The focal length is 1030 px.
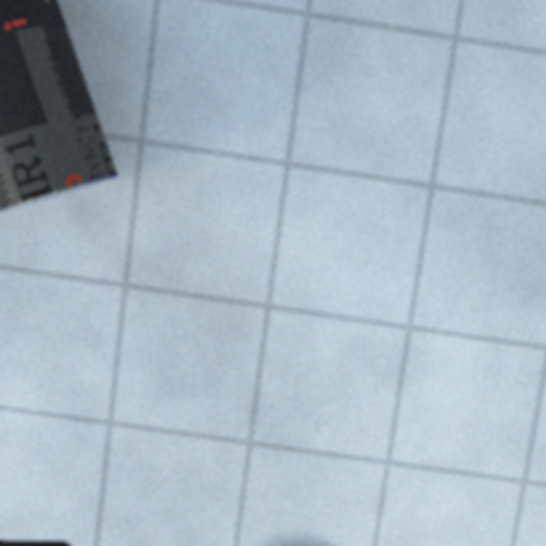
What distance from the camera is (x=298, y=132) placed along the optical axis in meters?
0.29

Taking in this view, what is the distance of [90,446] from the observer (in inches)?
12.23

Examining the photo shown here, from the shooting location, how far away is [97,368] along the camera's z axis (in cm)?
30.7

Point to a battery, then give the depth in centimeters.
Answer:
(14, 75), 26.6 centimeters

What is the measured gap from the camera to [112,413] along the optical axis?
309 mm

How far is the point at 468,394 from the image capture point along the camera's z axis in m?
0.30

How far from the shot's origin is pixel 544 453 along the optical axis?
0.978 ft
